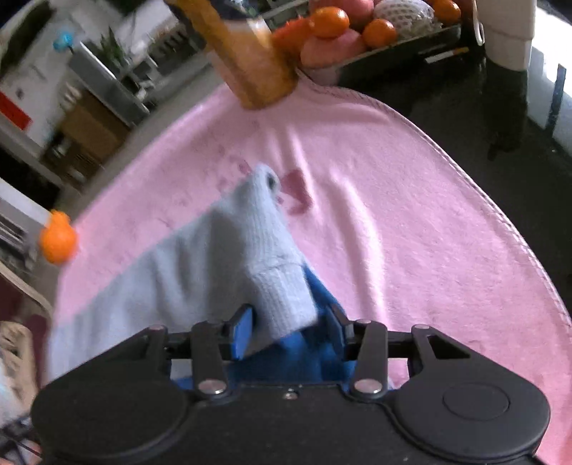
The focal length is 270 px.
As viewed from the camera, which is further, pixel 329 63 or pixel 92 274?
pixel 92 274

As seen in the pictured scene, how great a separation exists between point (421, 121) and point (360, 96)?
77 mm

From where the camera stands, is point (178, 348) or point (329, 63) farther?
point (329, 63)

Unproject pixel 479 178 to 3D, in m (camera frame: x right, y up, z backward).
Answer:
(0.153, 0.056, -0.172)

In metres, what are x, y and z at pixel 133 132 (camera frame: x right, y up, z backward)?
(-1.377, 0.997, -1.877)

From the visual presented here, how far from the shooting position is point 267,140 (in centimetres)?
29.6

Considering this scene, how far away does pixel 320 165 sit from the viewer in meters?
0.243

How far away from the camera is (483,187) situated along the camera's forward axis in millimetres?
168

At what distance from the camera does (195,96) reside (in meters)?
1.570

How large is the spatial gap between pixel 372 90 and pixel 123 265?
0.398 metres

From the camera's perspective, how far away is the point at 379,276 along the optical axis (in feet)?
0.583

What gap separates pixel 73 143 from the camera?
5.215 ft

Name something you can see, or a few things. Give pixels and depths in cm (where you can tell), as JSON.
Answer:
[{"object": "dark table", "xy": [464, 118], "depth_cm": 19.9}, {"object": "amber bottle", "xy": [247, 57], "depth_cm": 26.4}, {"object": "blue cloth", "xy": [321, 293]}]

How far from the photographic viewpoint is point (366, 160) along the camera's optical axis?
22.4 cm

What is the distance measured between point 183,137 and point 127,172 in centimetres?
17.2

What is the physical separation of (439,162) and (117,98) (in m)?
2.405

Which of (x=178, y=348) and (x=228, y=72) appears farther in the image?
(x=228, y=72)

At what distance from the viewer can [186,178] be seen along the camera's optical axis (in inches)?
13.34
